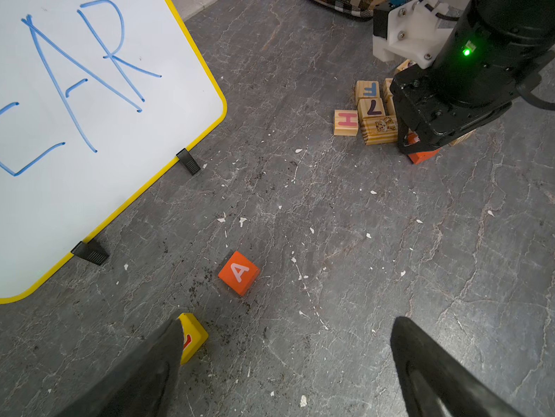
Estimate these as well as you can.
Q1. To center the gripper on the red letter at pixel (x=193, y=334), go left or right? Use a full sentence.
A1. Horizontally, the red letter at pixel (x=193, y=334) is offset from the gripper to the left.

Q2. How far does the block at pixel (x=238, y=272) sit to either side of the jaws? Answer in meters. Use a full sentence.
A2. With respect to the gripper tips, the lateral displacement of the block at pixel (x=238, y=272) is 0.048 meters to the left.

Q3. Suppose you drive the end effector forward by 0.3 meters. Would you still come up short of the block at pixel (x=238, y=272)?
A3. No.

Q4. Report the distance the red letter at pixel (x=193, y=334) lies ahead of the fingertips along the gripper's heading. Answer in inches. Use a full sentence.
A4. Looking down the gripper's axis, the fingertips are behind the red letter at pixel (x=193, y=334) by 3.0 inches.

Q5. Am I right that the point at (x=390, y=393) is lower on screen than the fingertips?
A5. Yes.

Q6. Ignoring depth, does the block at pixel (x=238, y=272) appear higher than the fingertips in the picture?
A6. Yes.

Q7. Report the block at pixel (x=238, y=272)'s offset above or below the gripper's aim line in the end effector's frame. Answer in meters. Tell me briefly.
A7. Go 0.078 meters down.

